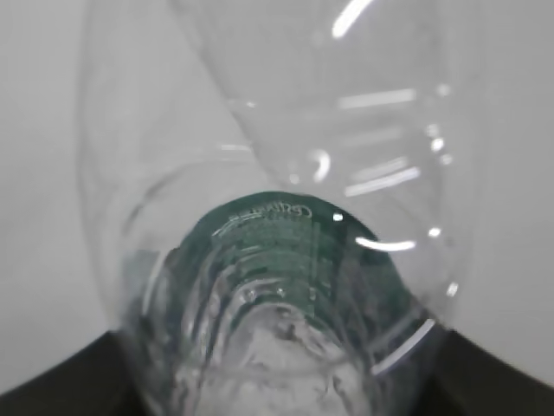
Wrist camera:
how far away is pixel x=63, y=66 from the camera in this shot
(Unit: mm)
approximately 303 mm
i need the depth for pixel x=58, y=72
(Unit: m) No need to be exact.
approximately 0.30 m
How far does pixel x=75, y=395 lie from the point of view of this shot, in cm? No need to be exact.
approximately 6 cm
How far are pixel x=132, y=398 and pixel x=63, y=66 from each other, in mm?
approximately 294 mm
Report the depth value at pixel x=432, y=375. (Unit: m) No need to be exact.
approximately 0.07 m
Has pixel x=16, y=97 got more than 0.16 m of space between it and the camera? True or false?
true
